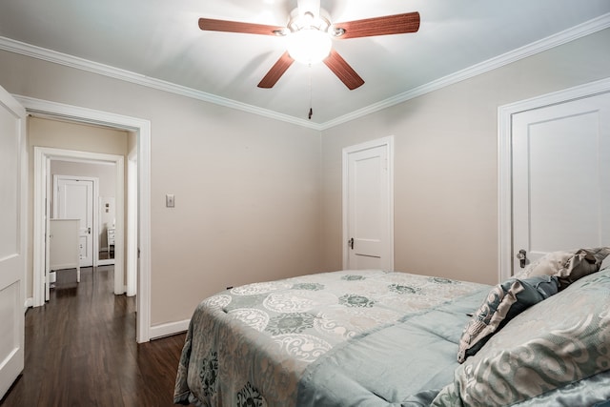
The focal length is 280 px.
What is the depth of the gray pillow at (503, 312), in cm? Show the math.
Opposite edges: (456, 357), (559, 280)
Physical size ≈ 41.4 cm
Apparent size = sqrt((559 - 456)^2 + (357 - 280)^2) = 129 px
Distance = focal length * physical size / apparent size = 280 * 41.4 / 129 = 89.9 cm
